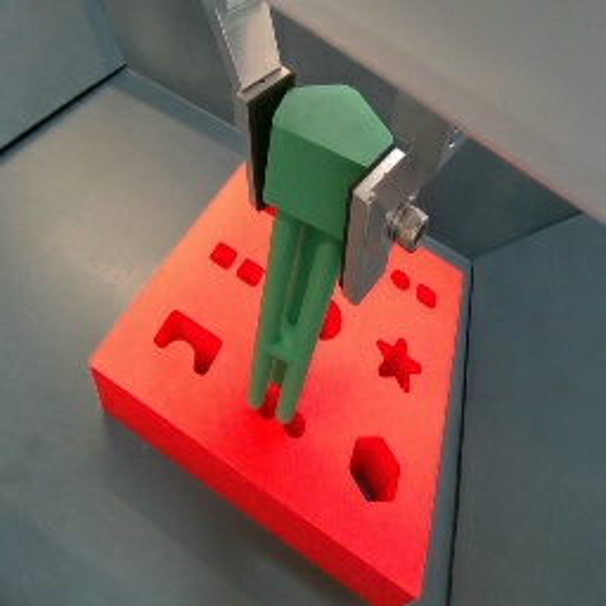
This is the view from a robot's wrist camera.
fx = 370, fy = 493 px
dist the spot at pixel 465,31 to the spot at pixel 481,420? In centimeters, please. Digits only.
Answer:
30.8
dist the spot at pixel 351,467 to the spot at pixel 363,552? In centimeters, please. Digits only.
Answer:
6.9
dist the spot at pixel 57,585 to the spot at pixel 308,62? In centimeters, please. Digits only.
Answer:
42.0
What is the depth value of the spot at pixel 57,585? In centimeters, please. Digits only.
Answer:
21.9
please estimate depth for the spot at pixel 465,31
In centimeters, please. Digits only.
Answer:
6.3
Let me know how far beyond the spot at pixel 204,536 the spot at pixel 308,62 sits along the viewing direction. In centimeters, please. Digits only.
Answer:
17.4
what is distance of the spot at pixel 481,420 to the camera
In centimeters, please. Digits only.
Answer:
31.8
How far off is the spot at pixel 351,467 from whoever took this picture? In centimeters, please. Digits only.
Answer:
28.2
